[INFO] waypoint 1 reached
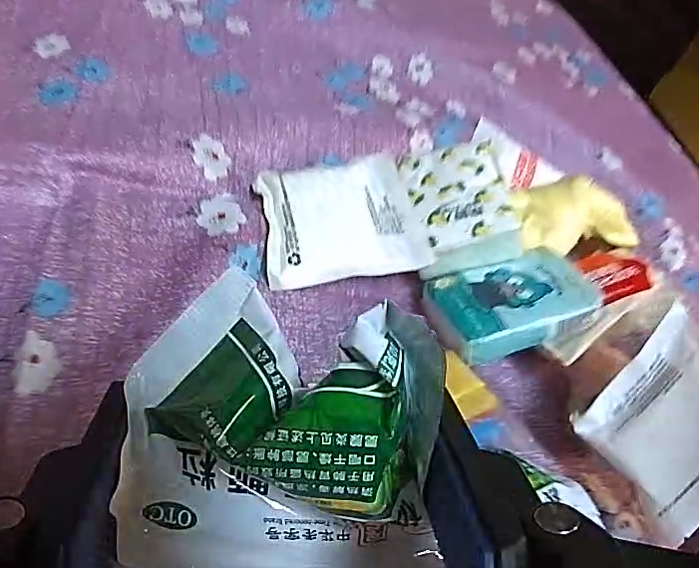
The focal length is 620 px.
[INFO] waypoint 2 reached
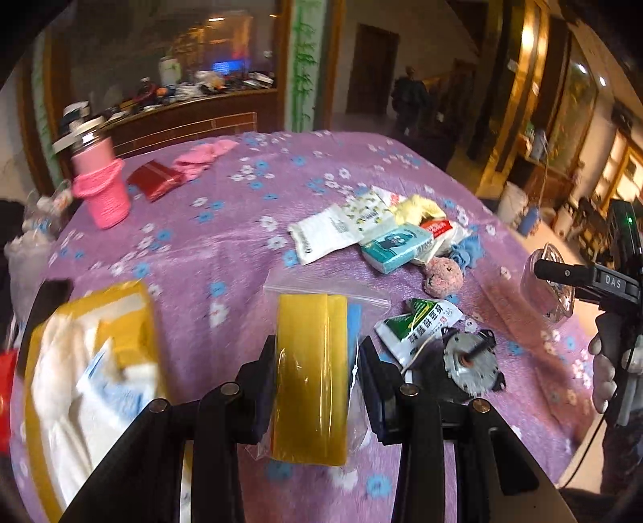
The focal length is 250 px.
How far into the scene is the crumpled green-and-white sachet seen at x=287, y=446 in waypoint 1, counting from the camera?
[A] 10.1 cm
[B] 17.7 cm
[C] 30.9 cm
[A] 10.1 cm
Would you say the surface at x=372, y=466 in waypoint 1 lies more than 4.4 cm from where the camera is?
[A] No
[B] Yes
[B] Yes
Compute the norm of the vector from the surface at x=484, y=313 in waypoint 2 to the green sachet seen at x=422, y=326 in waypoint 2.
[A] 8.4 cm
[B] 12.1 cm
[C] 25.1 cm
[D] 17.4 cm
[B] 12.1 cm
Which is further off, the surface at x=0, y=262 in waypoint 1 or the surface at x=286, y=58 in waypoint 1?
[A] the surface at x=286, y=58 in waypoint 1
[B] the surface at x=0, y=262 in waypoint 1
[A] the surface at x=286, y=58 in waypoint 1
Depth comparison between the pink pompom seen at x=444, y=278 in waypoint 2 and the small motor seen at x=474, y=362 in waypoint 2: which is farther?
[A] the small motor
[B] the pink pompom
[B] the pink pompom
